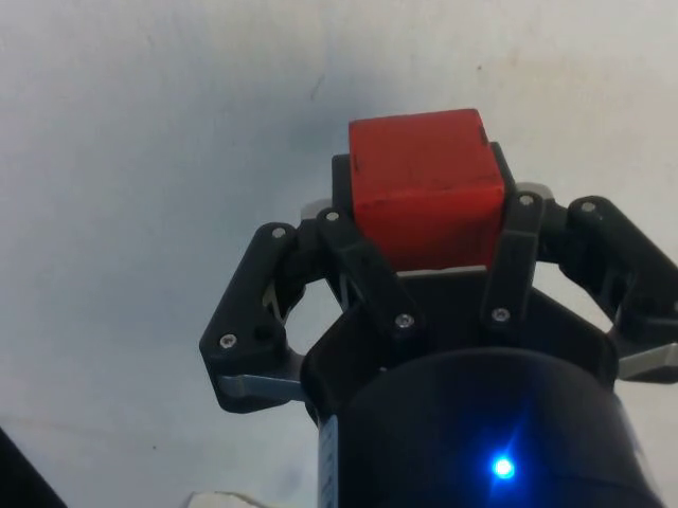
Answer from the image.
For this image, determine the depth of the cube at (424, 188). [inches]

7.0 inches

Depth check: is the point at (36, 162) in front of the point at (238, 326) from the camera's point of view?

No

Can you tell how far the point at (373, 108) is from the camera (inches)?

13.4 inches

Estimate the camera's range to the point at (612, 188). [inches]

15.2 inches

Is it the point at (209, 220) or the point at (164, 103) that's closer to the camera?

The point at (164, 103)

Depth of the point at (179, 207) from the viewer (inches)?

15.2 inches

